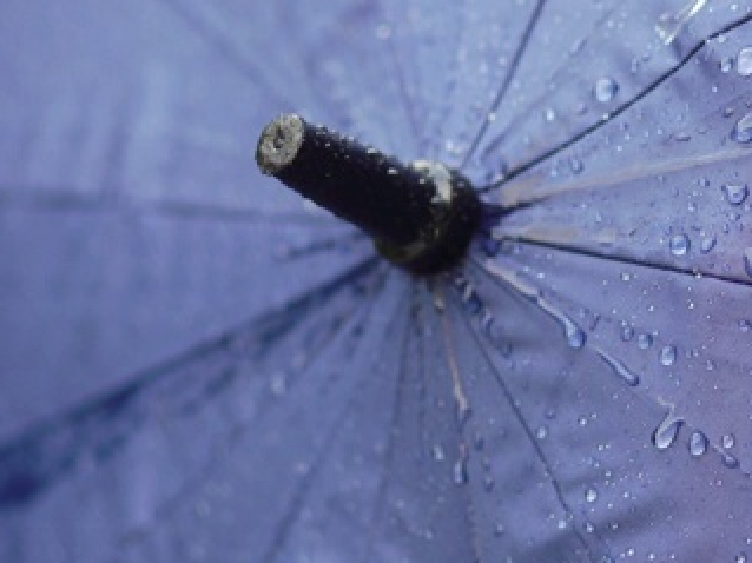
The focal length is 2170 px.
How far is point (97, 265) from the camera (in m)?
0.585
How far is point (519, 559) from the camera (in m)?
0.456
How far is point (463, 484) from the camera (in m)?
0.471
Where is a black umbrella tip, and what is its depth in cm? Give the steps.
Location: (376, 191)
Edges: (260, 135), (472, 239)
Span in pixels = sqrt((472 - 260)^2 + (239 - 135)^2) = 236 px
True span: about 5.0 cm
Distance from the camera = focal length * true span / span in pixels = 2170 * 5.0 / 236 = 46.0 cm
